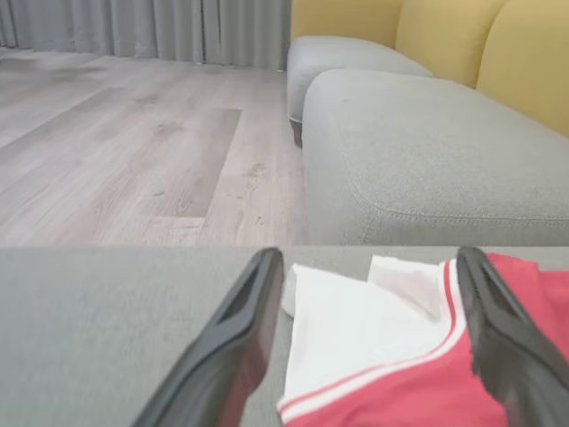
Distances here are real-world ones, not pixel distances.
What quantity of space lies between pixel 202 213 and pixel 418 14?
1.590 metres

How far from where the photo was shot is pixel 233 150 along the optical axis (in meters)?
1.726

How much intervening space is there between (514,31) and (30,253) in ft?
4.567

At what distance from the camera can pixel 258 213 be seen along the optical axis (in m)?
1.270

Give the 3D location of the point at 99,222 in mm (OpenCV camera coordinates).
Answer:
(-450, 23, 1192)

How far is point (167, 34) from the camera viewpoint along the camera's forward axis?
11.101 feet

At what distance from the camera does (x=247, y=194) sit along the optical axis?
1380 mm

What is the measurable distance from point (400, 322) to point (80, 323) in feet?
0.637

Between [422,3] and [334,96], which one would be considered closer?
[334,96]

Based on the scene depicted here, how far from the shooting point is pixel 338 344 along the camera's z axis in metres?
0.245

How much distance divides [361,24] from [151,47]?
1636 millimetres

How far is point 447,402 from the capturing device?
0.573ft

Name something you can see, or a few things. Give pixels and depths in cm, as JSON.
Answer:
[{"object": "wooden floor", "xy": [14, 134], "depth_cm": 175.7}]

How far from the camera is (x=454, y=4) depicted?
1.713m

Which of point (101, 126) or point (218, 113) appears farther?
point (218, 113)

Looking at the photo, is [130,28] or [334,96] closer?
[334,96]

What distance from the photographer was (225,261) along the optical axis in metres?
0.366

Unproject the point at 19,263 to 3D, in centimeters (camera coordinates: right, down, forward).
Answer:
(-19.6, 3.8, 36.7)
